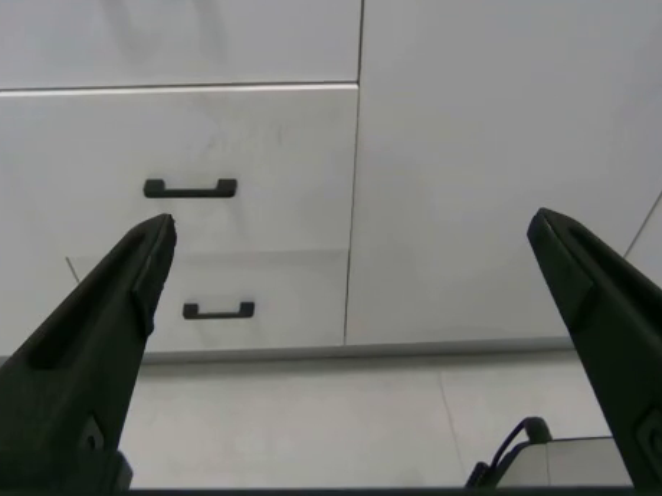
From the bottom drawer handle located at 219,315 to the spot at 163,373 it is 24 centimeters.
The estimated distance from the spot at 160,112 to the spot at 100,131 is 7 centimeters.
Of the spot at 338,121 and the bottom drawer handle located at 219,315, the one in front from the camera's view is the spot at 338,121.
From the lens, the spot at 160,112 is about 47 centimeters away.
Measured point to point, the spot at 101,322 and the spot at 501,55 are 48 centimeters apart.
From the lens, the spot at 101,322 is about 9 centimeters away.
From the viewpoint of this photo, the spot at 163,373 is 80 centimeters away.
